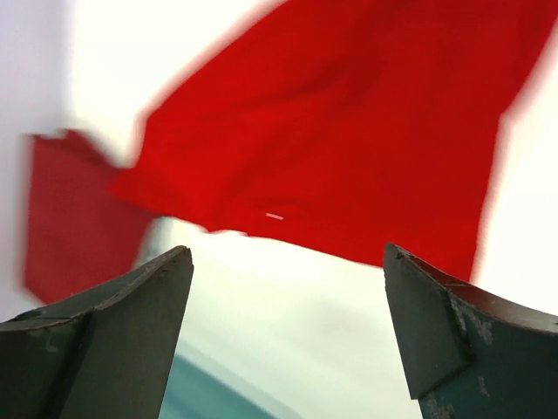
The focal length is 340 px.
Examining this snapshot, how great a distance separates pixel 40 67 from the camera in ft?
1.619

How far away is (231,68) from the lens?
36.0cm

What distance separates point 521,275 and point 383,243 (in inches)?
4.25

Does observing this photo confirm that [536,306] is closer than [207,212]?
Yes

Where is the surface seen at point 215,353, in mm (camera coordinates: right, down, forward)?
(-88, 187, 442)

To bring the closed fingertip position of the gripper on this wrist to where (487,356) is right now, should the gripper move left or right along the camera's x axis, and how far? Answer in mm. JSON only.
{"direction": "right", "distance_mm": 41}

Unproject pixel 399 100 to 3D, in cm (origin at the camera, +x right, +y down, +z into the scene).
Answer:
(9.7, -9.1, 28.3)

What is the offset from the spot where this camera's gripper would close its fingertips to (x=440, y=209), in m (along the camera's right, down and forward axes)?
(0.130, -0.020, 0.132)

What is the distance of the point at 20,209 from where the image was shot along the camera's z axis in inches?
20.55

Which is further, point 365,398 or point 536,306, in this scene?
point 365,398

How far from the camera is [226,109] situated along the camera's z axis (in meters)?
0.370

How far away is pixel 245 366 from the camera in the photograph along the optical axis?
419 mm

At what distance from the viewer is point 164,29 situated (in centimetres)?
39.8

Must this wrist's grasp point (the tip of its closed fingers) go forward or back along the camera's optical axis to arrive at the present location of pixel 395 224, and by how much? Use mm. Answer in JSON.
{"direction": "forward", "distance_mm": 152}

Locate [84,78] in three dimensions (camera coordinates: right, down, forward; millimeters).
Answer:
(-289, -189, 488)

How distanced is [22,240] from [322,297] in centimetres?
47.2

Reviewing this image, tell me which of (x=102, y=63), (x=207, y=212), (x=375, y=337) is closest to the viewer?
(x=375, y=337)

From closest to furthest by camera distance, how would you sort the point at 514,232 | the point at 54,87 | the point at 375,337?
the point at 514,232, the point at 375,337, the point at 54,87

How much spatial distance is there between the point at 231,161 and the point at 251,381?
0.883 ft

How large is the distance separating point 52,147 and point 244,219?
0.286 m

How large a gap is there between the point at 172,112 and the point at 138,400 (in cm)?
37.1

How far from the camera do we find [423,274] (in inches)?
4.14

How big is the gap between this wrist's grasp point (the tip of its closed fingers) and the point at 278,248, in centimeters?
21.9

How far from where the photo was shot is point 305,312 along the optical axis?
0.364 meters

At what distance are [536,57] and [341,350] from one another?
0.984ft

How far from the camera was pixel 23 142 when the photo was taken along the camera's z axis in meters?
0.503

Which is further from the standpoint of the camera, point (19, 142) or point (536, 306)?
point (19, 142)
